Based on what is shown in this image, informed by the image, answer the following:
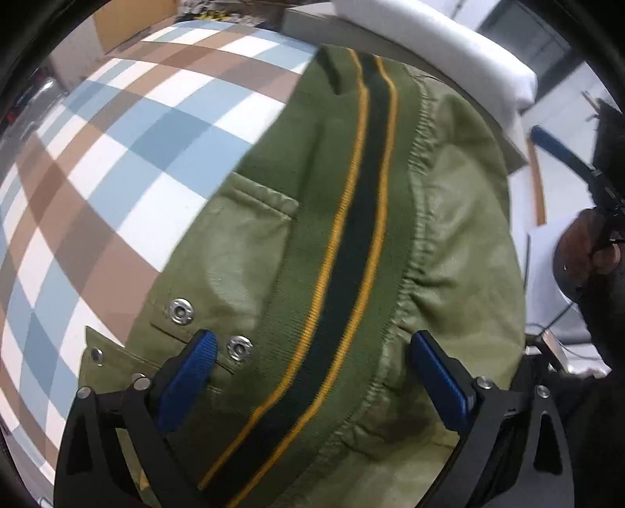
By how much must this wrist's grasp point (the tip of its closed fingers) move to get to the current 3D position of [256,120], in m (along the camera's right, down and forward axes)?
(-0.042, -0.144, 0.020)

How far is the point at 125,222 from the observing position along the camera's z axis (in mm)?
121

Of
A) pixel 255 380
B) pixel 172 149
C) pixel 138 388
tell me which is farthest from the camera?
pixel 172 149

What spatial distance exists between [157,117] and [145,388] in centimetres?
20.1

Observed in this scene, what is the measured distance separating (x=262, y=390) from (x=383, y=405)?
6.0cm

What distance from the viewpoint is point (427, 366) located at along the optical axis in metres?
0.089

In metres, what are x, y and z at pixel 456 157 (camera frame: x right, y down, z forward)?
(0.104, -0.082, 0.141)

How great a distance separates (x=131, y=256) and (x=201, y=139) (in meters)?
0.093

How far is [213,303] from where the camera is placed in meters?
0.108

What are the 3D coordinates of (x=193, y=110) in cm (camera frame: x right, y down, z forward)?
(-9.7, -12.9, 14.7)

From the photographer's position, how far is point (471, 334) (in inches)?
4.62

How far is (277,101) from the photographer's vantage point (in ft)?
0.521

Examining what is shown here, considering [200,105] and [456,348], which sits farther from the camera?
[200,105]

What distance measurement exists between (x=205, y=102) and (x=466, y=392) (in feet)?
0.803

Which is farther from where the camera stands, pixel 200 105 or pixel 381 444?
pixel 200 105

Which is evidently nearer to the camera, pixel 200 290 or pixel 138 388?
pixel 138 388

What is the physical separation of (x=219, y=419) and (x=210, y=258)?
0.264 feet

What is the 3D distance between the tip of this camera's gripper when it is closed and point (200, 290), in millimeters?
64

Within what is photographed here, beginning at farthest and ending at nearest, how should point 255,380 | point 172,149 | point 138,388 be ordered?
point 172,149 → point 255,380 → point 138,388

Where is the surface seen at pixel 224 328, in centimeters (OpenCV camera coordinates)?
(-4.2, 2.8, 10.6)

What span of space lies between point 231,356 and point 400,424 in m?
0.094

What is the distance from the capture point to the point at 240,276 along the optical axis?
0.113 m

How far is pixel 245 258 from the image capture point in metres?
0.116

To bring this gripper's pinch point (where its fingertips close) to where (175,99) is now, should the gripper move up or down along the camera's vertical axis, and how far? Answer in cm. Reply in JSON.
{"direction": "up", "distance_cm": 18.4}

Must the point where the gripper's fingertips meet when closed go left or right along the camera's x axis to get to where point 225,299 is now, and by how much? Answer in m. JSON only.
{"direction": "left", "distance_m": 0.041}

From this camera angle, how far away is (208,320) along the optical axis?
0.107 meters

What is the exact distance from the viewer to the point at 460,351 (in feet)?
0.373
